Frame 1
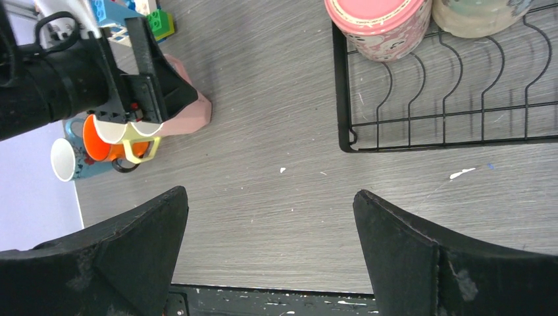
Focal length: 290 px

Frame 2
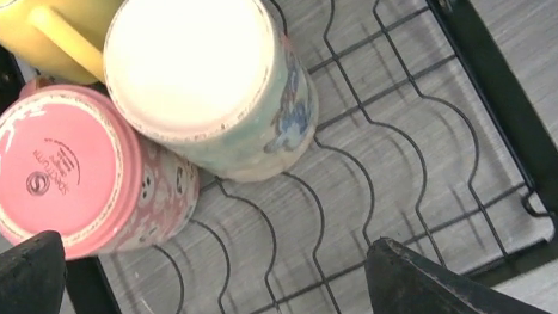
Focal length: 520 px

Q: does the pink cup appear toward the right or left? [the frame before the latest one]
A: right
